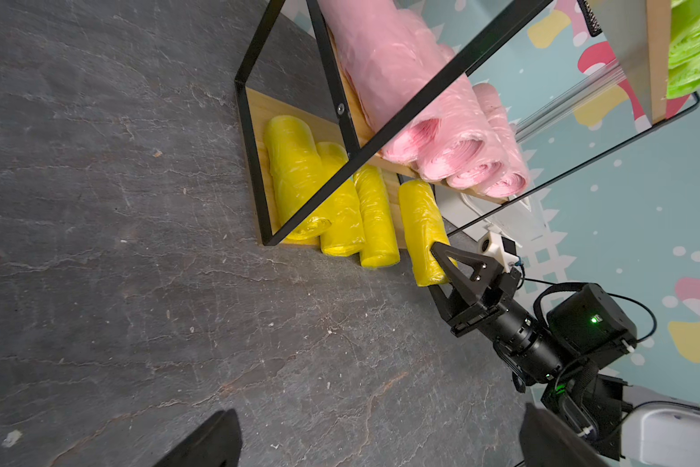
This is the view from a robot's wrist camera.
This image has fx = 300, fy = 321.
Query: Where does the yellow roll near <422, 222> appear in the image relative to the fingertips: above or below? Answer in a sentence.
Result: In the image, the yellow roll near <422, 222> is above the fingertips.
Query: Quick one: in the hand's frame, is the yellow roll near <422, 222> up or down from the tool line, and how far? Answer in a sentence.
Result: The up/down offset of the yellow roll near <422, 222> from the tool axis, in the tool frame, is 42 mm down.
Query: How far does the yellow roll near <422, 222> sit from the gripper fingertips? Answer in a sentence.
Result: The separation between the fingertips and the yellow roll near <422, 222> measures 302 mm.
